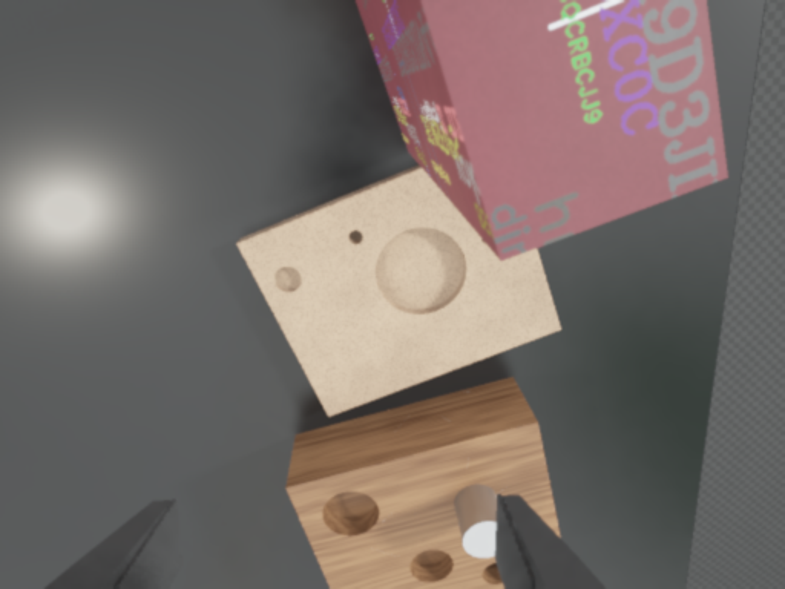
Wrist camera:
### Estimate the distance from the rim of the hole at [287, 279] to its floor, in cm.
Roughly 0.4 cm.

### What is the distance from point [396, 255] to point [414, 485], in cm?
Roughly 12.5 cm.

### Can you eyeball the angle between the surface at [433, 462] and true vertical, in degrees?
Roughly 90 deg.

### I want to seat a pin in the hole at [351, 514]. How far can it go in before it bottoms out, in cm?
Roughly 1.3 cm.

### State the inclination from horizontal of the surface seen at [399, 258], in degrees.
Roughly 0 deg.

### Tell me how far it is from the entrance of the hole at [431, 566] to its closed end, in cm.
Roughly 1.2 cm.

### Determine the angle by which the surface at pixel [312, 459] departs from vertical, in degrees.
Roughly 0 deg.

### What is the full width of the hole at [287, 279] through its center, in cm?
Roughly 1.4 cm.

